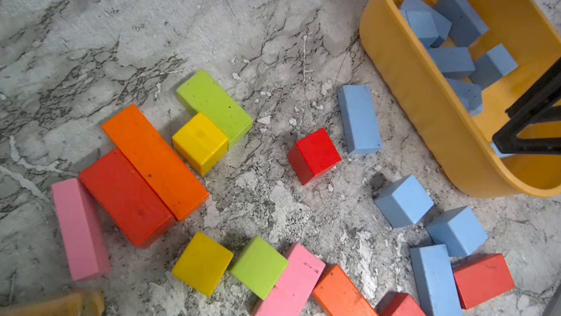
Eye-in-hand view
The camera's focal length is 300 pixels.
Prompt: A sideways reach starts at the yellow cube near column 200, row 141 and ends at the red cube near column 312, row 156. Which image direction is that, right or left?
Response: right

Prompt: In a horizontally flipped copy of this photo, which side would the red cube near column 312, row 156 be on compared with the yellow cube near column 200, row 141, right or left?
Response: left

